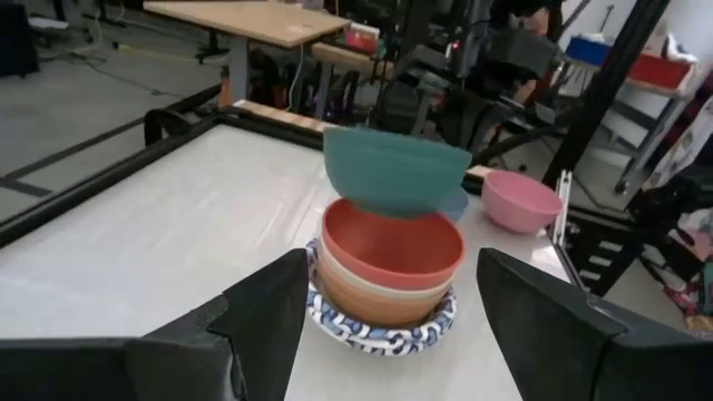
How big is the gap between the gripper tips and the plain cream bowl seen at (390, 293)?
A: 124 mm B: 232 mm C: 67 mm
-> B
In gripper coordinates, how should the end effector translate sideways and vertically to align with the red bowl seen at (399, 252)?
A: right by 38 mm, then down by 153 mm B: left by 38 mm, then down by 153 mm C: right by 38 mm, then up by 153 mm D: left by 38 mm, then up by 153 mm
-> A
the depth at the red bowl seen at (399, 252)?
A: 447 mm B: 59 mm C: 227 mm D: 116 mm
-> A
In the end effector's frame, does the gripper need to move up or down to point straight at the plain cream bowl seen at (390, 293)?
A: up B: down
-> B
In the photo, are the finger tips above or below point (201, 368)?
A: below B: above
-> B
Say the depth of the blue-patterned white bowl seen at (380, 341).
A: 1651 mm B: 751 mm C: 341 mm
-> C
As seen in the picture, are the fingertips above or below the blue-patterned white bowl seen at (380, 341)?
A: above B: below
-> A
